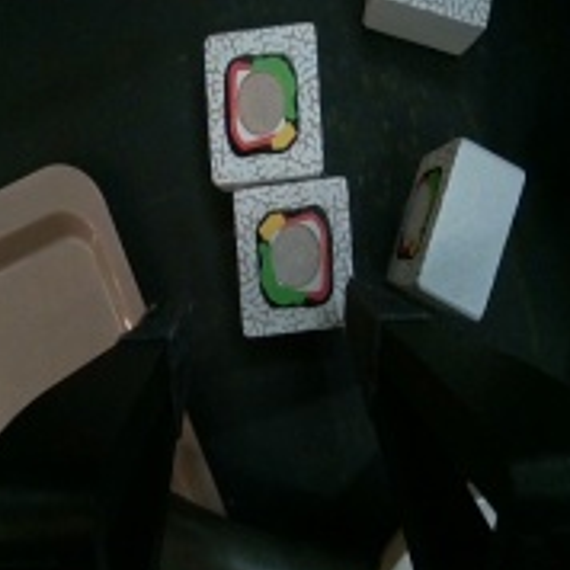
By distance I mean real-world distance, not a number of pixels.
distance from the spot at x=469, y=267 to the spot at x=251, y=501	100 mm
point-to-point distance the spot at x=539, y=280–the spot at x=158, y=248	142 mm
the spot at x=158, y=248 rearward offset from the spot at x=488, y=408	98 mm
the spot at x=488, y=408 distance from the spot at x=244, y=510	123 mm
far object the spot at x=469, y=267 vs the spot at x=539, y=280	The spot at x=539, y=280
